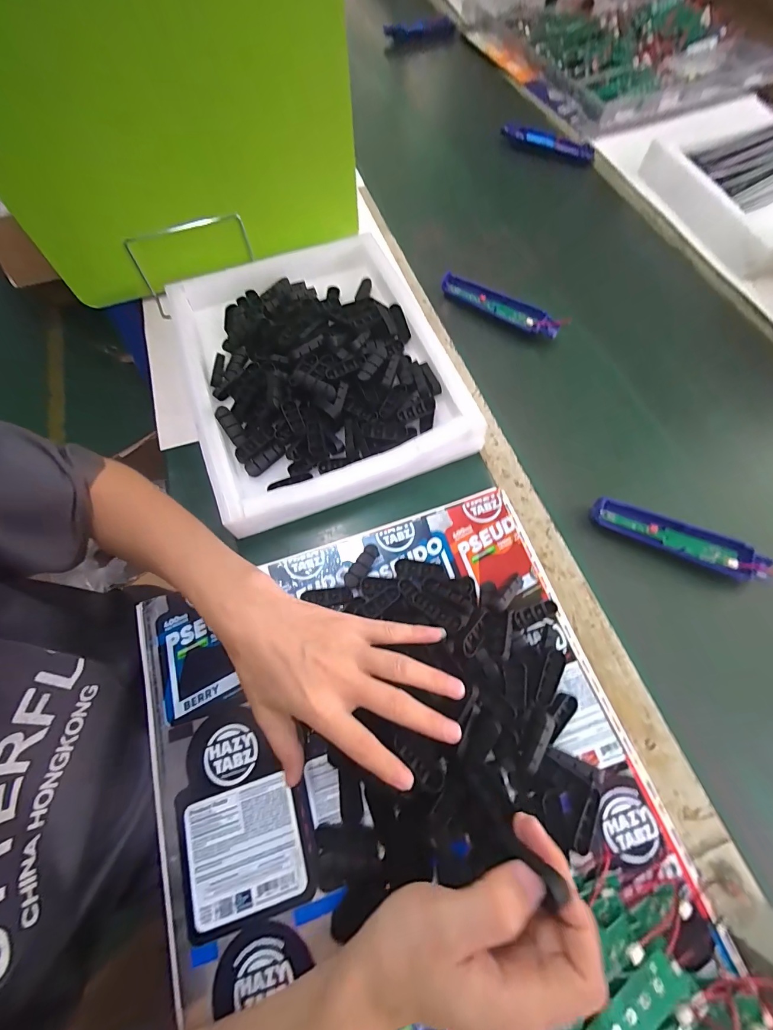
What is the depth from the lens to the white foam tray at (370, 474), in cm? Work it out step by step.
Edges: (202, 458), (464, 382)
True size parallel to the image plane ~ 32.2 cm
Size in the image = sqrt((464 - 202)**2 + (458 - 382)**2) = 273 px
Focal length ~ 380 px
Depth = focal length * true size / size in the image = 380 * 32.2 / 273 = 44.8 cm
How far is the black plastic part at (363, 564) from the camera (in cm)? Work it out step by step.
Edges: (376, 547), (346, 587)
True size parallel to the image plane ~ 5.0 cm
Size in the image = sqrt((376 - 346)**2 + (587 - 547)**2) = 50 px
Depth = focal length * true size / size in the image = 380 * 5.0 / 50 = 38.0 cm
